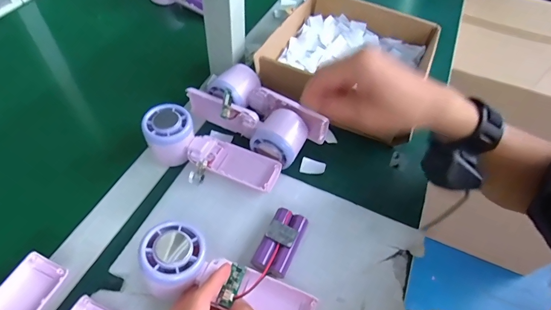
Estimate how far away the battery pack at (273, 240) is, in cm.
34.7
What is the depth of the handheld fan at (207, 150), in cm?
39.2
